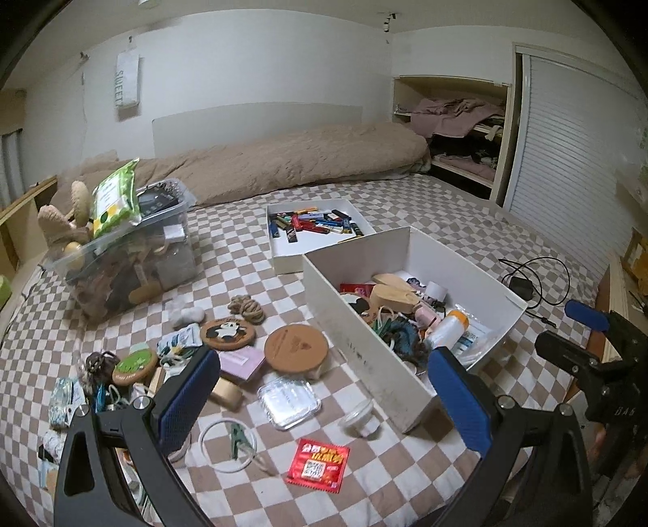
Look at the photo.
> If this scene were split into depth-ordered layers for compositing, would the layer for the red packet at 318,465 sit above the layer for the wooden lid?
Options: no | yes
yes
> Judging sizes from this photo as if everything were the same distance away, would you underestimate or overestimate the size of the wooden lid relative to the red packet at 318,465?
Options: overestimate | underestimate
underestimate
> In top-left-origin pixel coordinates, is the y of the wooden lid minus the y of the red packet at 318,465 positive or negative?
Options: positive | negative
negative
